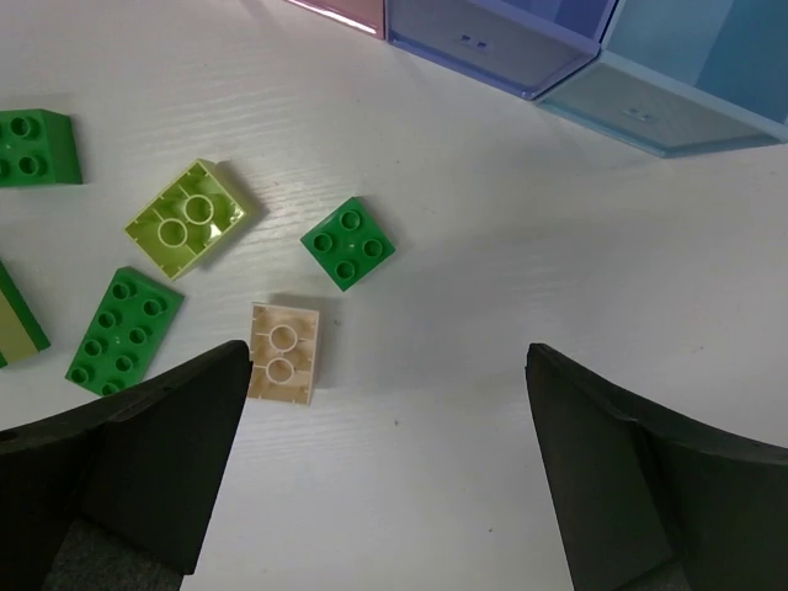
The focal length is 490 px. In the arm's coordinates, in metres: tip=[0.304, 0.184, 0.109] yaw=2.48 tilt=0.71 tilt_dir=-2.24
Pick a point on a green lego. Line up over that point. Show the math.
Green lego: at (349, 245)
Where the gripper would land: (394, 299)
Error right in the image ≈ -0.019 m
Error up in the image ≈ 0.028 m
Image right, in the arm's axes = (cos(yaw), sin(yaw)) = (cos(2.48), sin(2.48)) = (-0.789, 0.614)
Image up, in the arm's axes = (-sin(yaw), cos(yaw)) = (-0.614, -0.789)
Move = error right · image right + error up · image up = -0.019 · (-0.789, 0.614) + 0.028 · (-0.614, -0.789) = (-0.002, -0.034) m
Goal = tip + move = (0.304, 0.184) + (-0.002, -0.034) = (0.302, 0.150) m
Distance to move = √((-0.002)² + (-0.034)²) = 0.034 m
Lined up to begin with (within 0.02 m)? 0.034 ≥ 0.02, so no
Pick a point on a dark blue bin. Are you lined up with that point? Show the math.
Dark blue bin: at (518, 46)
Where the gripper would land: (394, 299)
Error right in the image ≈ 0.048 m
Error up in the image ≈ 0.103 m
Image right, in the arm's axes = (cos(yaw), sin(yaw)) = (cos(2.48), sin(2.48)) = (-0.789, 0.614)
Image up, in the arm's axes = (-sin(yaw), cos(yaw)) = (-0.614, -0.789)
Move = error right · image right + error up · image up = 0.048 · (-0.789, 0.614) + 0.103 · (-0.614, -0.789) = (-0.101, -0.052) m
Goal = tip + move = (0.304, 0.184) + (-0.101, -0.052) = (0.203, 0.132) m
Distance to move = √((-0.101)² + (-0.052)²) = 0.114 m
Lined up (within 0.02 m)? 0.114 ≥ 0.02, so no
